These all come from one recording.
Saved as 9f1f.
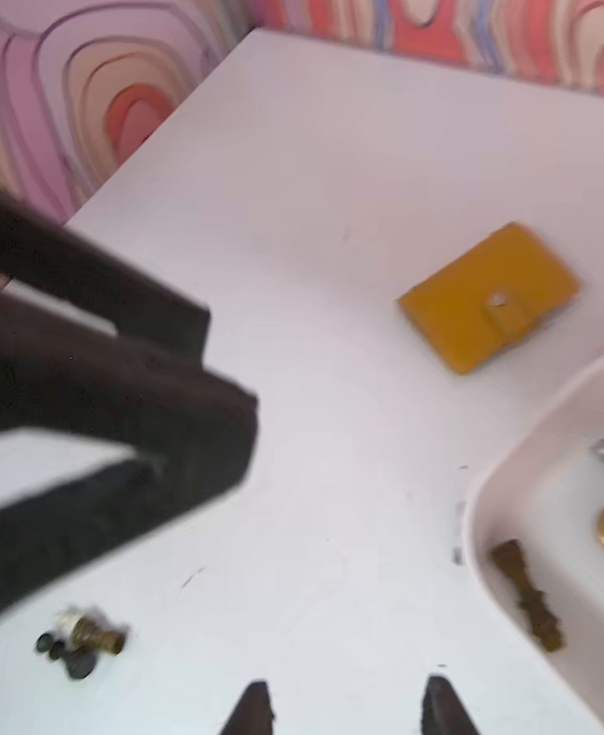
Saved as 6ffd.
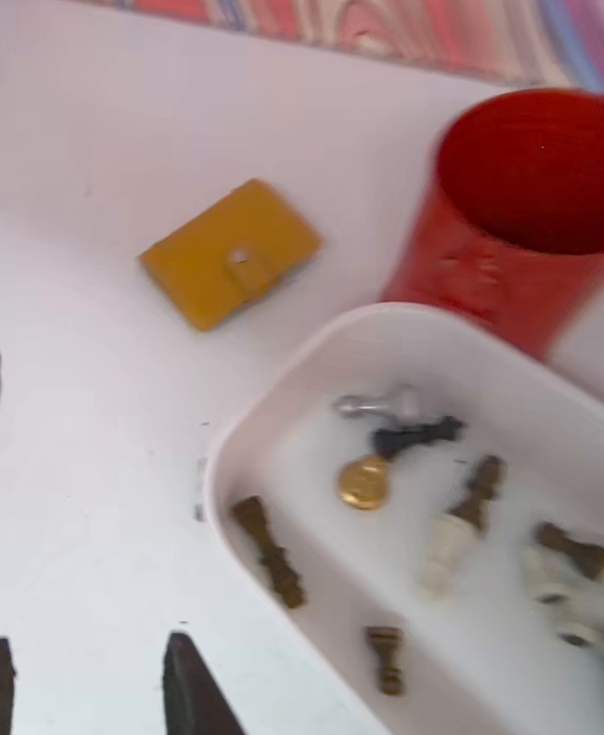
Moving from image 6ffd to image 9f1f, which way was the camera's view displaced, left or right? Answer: left
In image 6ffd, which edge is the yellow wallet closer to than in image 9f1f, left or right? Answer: left
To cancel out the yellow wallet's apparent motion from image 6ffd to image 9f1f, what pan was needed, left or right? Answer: right
